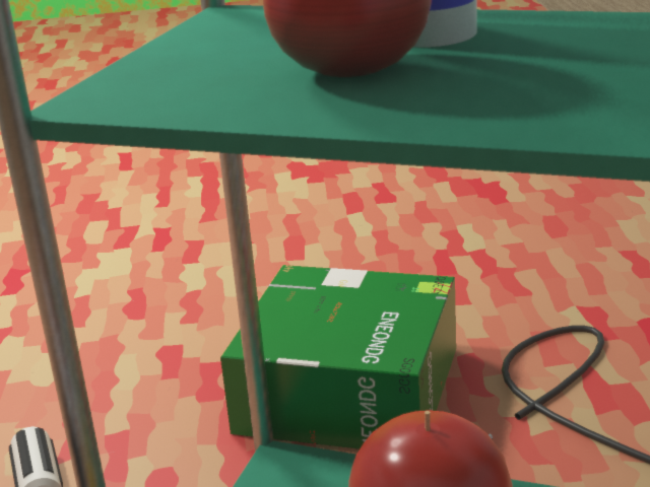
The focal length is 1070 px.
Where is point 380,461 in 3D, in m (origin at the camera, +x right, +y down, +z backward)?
(0.027, 0.105, -0.517)

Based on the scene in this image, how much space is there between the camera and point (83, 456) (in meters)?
0.453

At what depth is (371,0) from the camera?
14.80 inches

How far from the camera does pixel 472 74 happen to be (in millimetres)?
404

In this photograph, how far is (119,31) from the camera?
5.285ft

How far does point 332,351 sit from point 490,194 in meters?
0.382

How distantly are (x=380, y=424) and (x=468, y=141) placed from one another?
0.327 metres

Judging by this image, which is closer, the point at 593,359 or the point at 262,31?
the point at 262,31

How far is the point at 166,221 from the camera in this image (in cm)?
97.3

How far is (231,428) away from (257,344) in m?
0.080

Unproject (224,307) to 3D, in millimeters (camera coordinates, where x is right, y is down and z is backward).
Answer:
(-77, 49, -820)

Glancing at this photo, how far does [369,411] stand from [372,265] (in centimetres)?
24.7

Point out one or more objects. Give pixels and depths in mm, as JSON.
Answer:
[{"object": "box", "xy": [345, 352], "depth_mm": 640}]

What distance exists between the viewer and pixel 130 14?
1.706 meters

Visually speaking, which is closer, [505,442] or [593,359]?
[505,442]

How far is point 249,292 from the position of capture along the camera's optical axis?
0.602m

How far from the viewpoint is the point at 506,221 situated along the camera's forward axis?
923 millimetres
